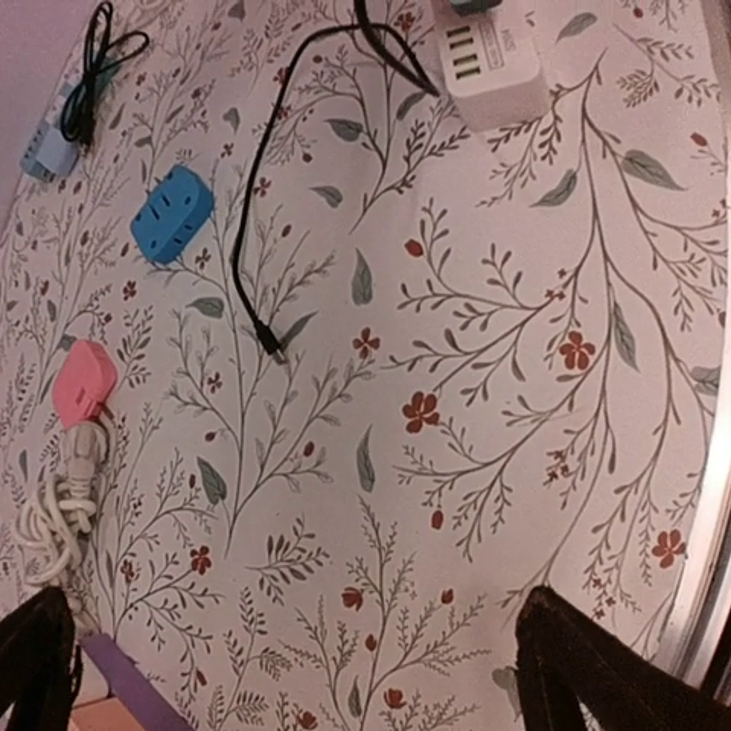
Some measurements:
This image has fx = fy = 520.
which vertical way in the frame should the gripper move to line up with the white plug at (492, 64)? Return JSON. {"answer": "up"}
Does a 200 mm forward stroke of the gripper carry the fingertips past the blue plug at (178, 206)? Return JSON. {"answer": false}
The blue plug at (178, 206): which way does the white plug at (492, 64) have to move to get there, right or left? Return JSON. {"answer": "left"}
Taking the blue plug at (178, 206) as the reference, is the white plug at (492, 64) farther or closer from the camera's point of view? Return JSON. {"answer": "closer"}
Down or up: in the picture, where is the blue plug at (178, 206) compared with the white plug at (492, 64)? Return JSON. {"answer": "down"}
